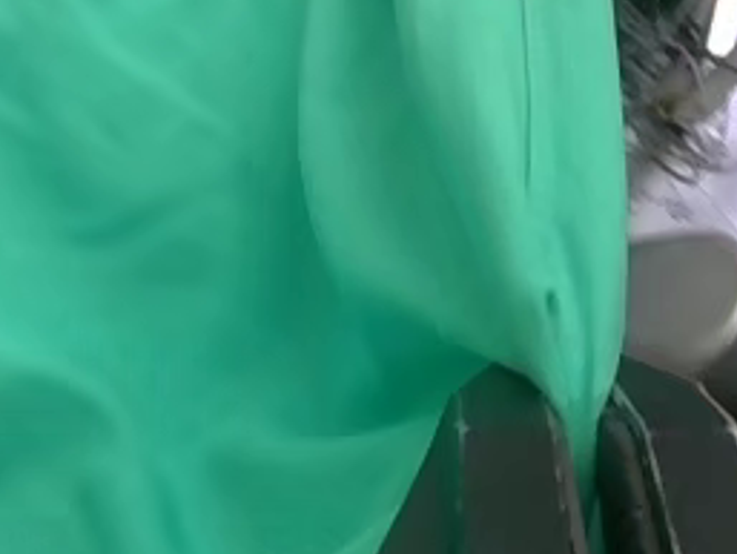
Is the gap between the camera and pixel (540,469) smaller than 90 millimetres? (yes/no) yes
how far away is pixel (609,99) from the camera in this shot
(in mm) about 104 millimetres
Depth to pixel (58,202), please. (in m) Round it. about 0.16 metres
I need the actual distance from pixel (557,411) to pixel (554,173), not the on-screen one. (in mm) about 24 millimetres
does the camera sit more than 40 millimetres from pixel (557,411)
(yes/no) yes
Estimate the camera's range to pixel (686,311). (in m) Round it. about 0.44 metres
